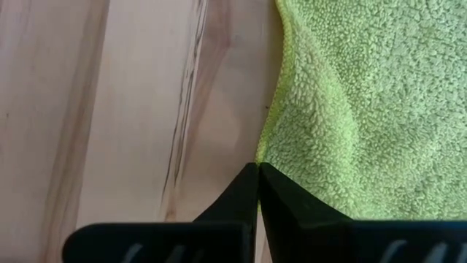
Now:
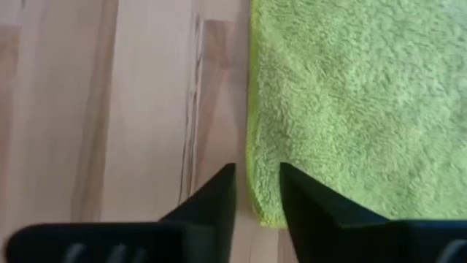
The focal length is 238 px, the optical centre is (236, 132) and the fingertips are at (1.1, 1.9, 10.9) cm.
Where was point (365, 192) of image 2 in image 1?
[374, 207]
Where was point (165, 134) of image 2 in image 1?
[154, 114]
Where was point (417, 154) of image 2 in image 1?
[426, 171]
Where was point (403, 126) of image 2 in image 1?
[417, 140]
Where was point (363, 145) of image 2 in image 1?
[375, 157]
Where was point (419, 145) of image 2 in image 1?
[430, 162]
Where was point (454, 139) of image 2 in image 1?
[465, 158]
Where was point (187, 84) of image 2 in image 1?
[184, 60]
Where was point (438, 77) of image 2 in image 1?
[458, 91]
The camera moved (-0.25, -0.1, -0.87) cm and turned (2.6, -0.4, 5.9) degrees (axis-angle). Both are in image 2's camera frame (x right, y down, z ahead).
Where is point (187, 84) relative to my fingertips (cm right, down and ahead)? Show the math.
Match in image 1: (184, 60)
Lens distortion: small
Without the rotation = (184, 60) rotated by (-2.6, 0.4, -5.9) degrees = (180, 77)
Parallax in x = 180 − 187 = -7 px, too small to triangulate
Depth by eye ≈ 12.0 cm
Right of the camera = (x − centre x) × depth ÷ focal length = (187 − 236) × 12.0 ÷ 238 = -2.5 cm
Down from the camera = (y − centre y) × depth ÷ focal length = (84 − 132) × 12.0 ÷ 238 = -2.4 cm
From the fingertips = (right, down, depth) − fingertips = (-2.5, -2.4, 12.0) − (1.1, 1.9, 10.9) = (-3.6, -4.3, 1.1) cm
If I closed now, would that point be between the fingertips? no
